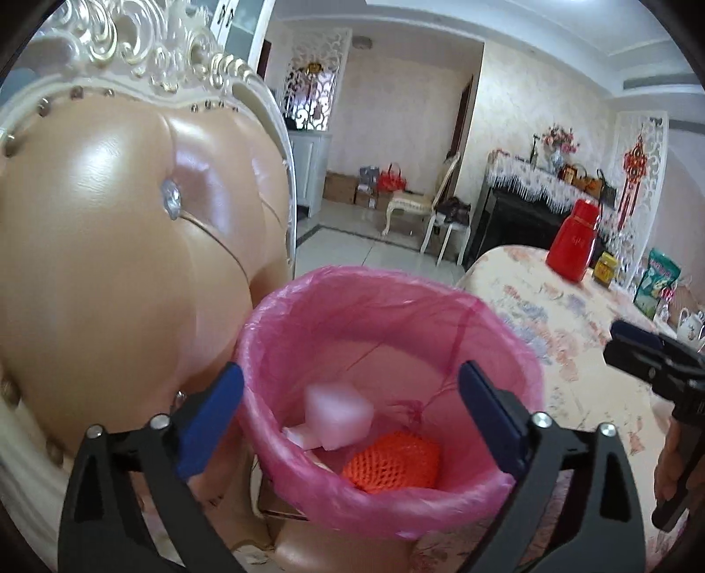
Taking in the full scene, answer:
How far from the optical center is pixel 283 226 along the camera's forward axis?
1.048ft

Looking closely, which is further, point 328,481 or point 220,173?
point 220,173

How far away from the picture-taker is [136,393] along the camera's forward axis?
0.095m

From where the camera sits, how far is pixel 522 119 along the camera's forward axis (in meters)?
1.932

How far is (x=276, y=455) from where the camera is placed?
113mm

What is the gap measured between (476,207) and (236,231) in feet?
8.888

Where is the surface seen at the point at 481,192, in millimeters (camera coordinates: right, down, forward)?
(1281, -967, 2344)

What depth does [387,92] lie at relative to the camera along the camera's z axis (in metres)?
3.198

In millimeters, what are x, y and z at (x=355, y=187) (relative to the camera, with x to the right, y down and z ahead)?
(63, -1505, 3810)

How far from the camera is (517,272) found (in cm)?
52.6

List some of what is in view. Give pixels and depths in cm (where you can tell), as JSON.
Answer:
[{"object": "pink bag", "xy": [493, 334], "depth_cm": 23.0}, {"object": "white foam block", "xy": [339, 417]}, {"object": "pale wrapper", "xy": [299, 436], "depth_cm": 27.2}, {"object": "orange net", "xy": [391, 459]}]

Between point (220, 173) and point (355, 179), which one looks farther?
point (355, 179)

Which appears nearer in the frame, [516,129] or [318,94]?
[516,129]

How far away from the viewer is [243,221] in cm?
20.5

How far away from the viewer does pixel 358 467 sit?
25.1 centimetres

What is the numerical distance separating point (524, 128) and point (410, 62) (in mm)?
2099

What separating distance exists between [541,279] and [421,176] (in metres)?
3.597

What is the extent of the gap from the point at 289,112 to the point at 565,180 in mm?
3178
